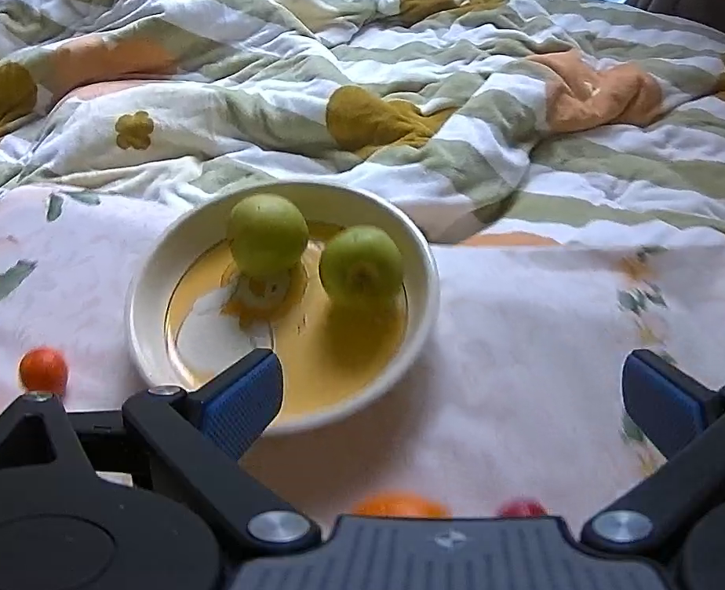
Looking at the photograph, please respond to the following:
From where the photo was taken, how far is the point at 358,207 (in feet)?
1.33

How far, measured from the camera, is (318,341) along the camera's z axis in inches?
14.28

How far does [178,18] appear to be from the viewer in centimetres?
88.2

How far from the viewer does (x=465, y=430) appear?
324 millimetres

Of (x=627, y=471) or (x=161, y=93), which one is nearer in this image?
(x=627, y=471)

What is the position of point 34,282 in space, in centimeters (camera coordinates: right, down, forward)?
(-26.2, -0.1, 41.3)

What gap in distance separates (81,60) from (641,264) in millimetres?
937

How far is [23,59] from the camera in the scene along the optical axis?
2.919 feet

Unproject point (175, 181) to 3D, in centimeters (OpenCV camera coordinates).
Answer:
(-25.7, -14.7, 75.8)

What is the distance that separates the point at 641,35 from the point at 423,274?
92.9cm

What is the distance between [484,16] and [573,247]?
0.74 metres

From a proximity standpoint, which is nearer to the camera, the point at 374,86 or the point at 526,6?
the point at 374,86

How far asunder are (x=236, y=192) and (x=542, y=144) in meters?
0.52

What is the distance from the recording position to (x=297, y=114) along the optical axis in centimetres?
78.1

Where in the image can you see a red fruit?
(522, 509)

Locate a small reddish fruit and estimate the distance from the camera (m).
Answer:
(44,371), 0.332 m

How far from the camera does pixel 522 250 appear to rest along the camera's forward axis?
424 mm

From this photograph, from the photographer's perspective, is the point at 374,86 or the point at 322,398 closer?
the point at 322,398

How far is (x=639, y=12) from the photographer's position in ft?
3.41
